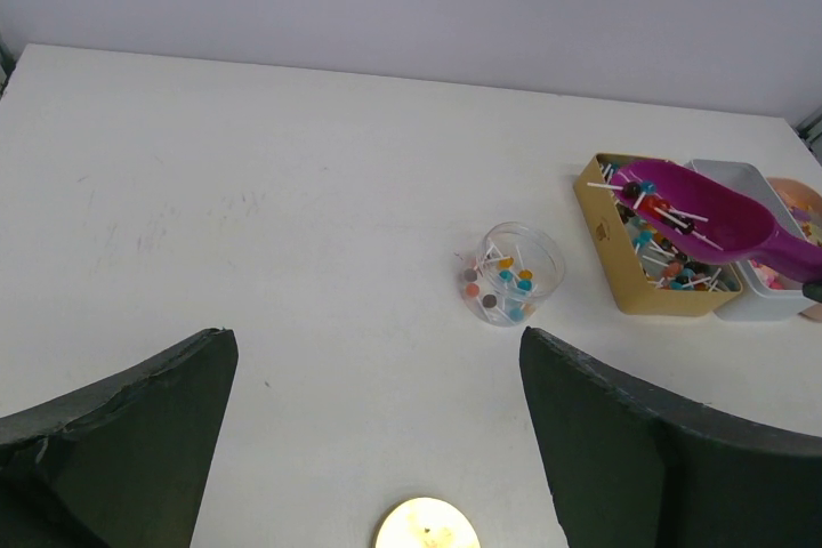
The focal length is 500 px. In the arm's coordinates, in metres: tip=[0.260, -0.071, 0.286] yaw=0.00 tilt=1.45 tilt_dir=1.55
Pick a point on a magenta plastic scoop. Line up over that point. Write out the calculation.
Magenta plastic scoop: at (741, 227)
Where the gripper would land: (310, 493)
Error right in the picture ≈ 0.304 m
Error up in the picture ≈ 0.173 m
Picture right, in the arm's axes = (cos(yaw), sin(yaw)) = (cos(0.00), sin(0.00)) = (1.000, 0.000)
Picture up, in the arm's axes = (-sin(yaw), cos(yaw)) = (0.000, 1.000)
Move = error right × picture right + error up × picture up = 0.304 × (1.000, 0.000) + 0.173 × (0.000, 1.000) = (0.304, 0.173) m
Target = tip + move = (0.260, -0.071) + (0.304, 0.173) = (0.564, 0.102) m
Length of the move = √(0.304² + 0.173²) = 0.350 m
Lined up before the move (within 0.02 m)? 0.350 ≥ 0.02, so no
